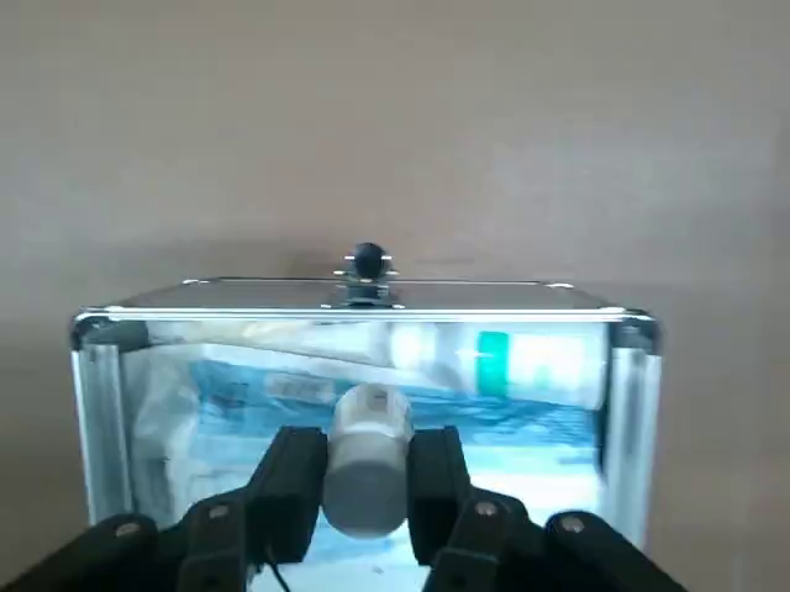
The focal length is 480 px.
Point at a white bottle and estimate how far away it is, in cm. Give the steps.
Position in the image: (372, 432)
Edges: (361, 537), (375, 385)
Size in the image = sqrt((375 - 361)^2 + (537 - 385)^2) = 153 px
Physical size: about 4.5 cm
Depth = focal length * physical size / size in the image = 480 * 4.5 / 153 = 14.1 cm
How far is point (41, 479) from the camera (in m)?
0.338
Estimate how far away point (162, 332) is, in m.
0.227
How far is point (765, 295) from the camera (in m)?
0.313
